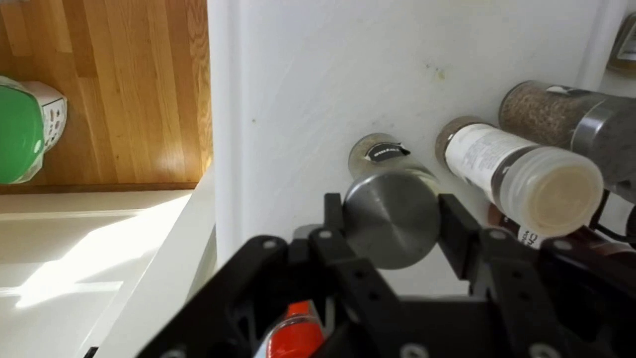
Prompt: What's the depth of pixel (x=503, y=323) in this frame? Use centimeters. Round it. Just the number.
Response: 8

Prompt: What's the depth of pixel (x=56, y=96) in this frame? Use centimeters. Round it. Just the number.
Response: 111

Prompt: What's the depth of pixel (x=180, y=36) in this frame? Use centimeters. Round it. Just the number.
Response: 112

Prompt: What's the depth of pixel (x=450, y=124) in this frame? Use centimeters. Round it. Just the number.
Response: 27

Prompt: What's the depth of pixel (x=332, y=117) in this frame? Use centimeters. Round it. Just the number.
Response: 26

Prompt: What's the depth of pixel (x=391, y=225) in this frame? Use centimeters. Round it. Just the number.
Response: 16

